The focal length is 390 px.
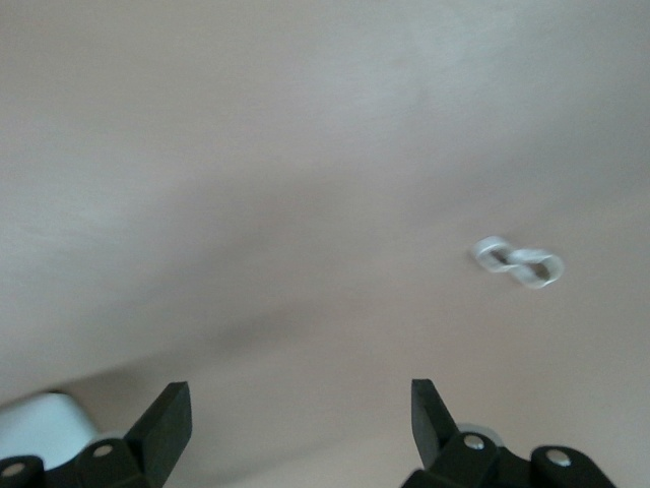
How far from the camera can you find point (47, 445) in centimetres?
32.2

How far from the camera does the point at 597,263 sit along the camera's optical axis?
0.347 m

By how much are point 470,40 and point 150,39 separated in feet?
0.793

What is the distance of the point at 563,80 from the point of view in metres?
0.306

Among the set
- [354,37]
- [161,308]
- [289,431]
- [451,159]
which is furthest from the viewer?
[289,431]

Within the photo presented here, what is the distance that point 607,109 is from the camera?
1.026ft

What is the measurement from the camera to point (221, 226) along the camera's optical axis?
0.329 m

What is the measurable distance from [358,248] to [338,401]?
5.98 inches

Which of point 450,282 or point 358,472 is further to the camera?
point 358,472

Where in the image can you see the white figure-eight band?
[518,262]

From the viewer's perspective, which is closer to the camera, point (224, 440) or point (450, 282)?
point (450, 282)

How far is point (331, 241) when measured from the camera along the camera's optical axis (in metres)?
0.336

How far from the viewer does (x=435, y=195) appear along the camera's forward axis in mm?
328

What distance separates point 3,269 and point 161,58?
0.225 metres

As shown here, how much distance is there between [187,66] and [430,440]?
0.298m

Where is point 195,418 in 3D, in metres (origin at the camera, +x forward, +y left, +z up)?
(0.376, 0.127, -0.166)

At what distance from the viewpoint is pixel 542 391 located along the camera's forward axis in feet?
1.243

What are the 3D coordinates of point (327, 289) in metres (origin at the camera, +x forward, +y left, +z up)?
(0.346, 0.000, -0.038)
